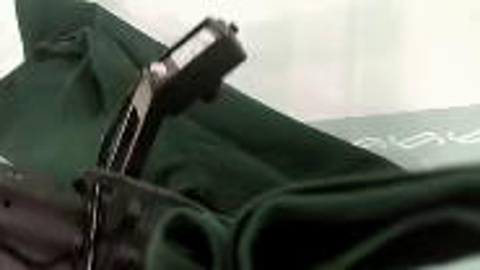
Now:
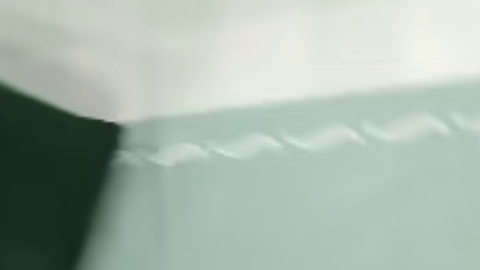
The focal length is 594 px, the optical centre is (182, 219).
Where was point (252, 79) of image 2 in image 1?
[417, 77]
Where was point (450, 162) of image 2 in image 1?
out of view
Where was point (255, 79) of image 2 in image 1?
[419, 77]
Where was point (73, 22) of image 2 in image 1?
[290, 35]
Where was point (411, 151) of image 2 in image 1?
out of view
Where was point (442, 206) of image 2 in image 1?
out of view
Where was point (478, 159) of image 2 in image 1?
out of view
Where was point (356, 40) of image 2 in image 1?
out of view
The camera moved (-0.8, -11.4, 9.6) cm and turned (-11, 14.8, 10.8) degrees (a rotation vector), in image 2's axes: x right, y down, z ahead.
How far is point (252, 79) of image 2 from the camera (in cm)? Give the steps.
Same point in image 1: (417, 77)
Lens distortion: small
Corrected for the turn = (417, 77) rotated by (11, -14.8, -10.8) degrees = (222, -67)
Parallax in y = -67 - 79 = -146 px
Pixels from centre = -67 - 219 = -286 px
Depth = (focal length × move down - pixels from centre × move ahead) / parallax = (594 × (-11.4) - (-286) × 9.6) / (-146) = (-6771.6 - (-2745.6)) / (-146) = -4026 / (-146) = 27.6 cm
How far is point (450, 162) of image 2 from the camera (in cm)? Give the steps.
Same point in image 1: out of view, so can't triangulate
Estimated depth ≈ 25.7 cm
